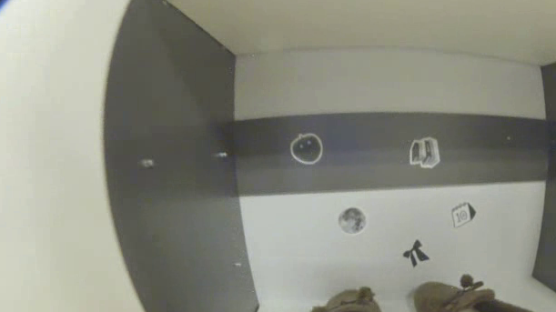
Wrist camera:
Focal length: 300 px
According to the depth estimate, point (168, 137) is 9.6 inches from the camera.
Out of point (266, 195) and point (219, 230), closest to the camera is point (219, 230).
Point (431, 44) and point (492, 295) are 15.6 inches apart.
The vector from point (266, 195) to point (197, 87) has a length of 7.8 inches.
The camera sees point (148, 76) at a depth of 8.2 inches.
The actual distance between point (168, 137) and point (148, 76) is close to 2.5 inches.
